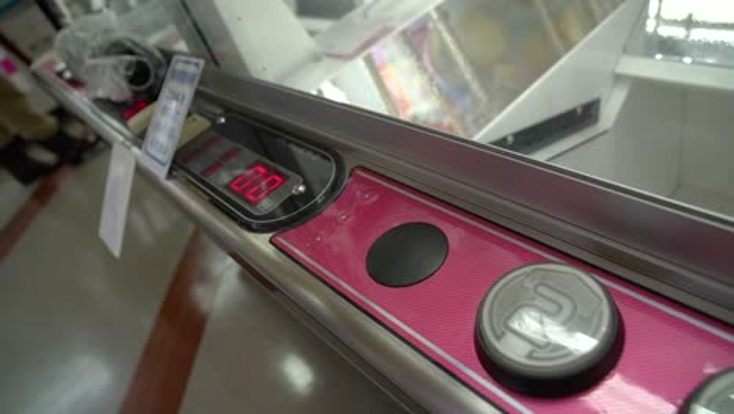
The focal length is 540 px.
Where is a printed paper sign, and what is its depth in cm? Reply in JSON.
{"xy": [116, 198], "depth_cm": 45.8}
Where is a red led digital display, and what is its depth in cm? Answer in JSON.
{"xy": [256, 182], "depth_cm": 36.3}
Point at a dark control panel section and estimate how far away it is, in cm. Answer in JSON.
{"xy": [259, 173], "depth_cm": 36.9}
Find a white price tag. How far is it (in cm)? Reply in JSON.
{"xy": [171, 113], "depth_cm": 44.3}
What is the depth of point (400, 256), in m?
0.281
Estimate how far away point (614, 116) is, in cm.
39.5
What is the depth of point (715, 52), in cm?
29.6
